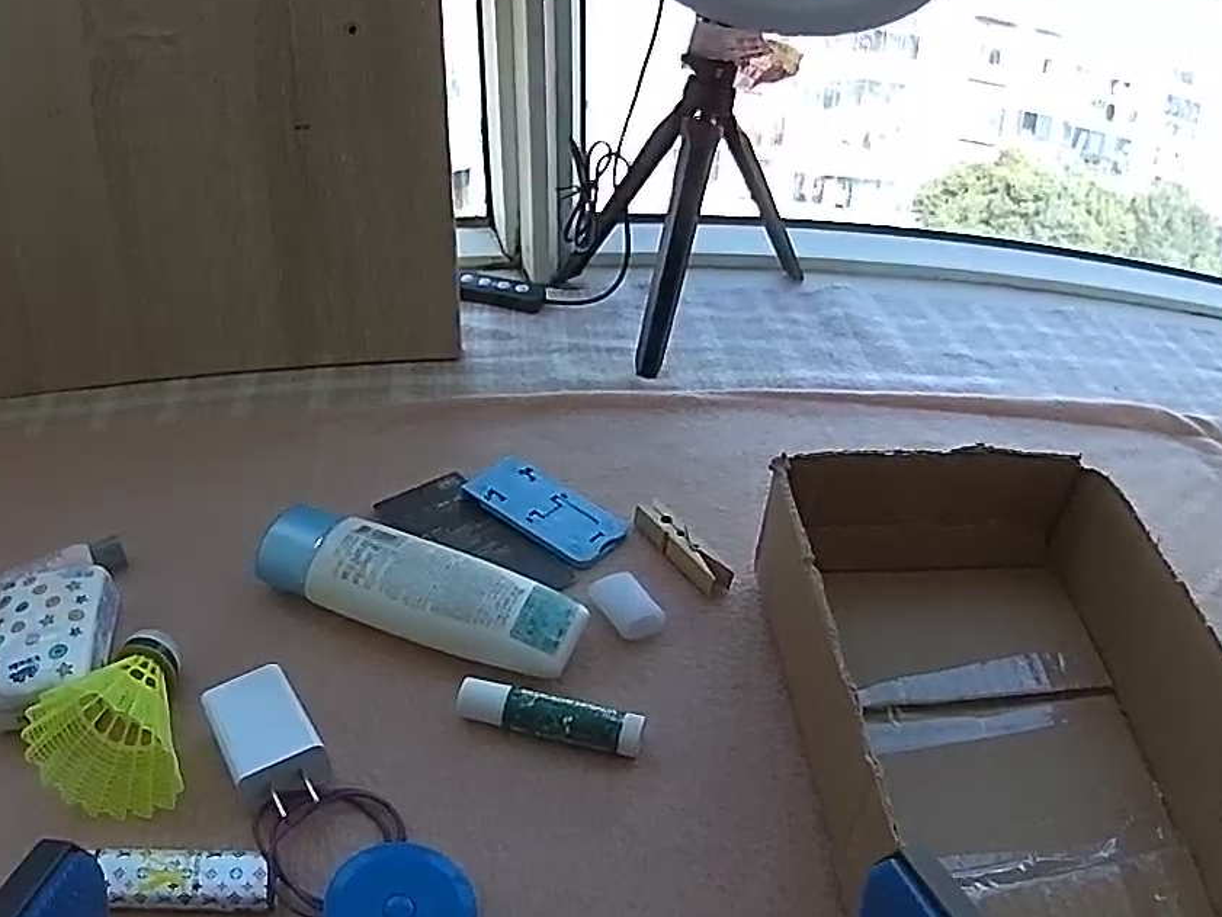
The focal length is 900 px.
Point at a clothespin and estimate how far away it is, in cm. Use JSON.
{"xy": [683, 551], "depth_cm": 39.1}
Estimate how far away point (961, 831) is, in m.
0.288
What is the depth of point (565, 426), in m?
0.477
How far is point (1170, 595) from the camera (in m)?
0.292
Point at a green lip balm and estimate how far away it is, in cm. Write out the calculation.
Position in the image: (552, 718)
Edges: (457, 696), (641, 740)
Apparent size = √((641 - 457)² + (740 - 696)²) = 189 px
Real size ≈ 7.1 cm
Depth = focal length · real size / apparent size = 900 · 7.1 / 189 = 33.8 cm
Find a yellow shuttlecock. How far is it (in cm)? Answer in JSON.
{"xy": [109, 733], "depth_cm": 30.4}
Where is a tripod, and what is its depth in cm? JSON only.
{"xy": [692, 172], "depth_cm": 47.4}
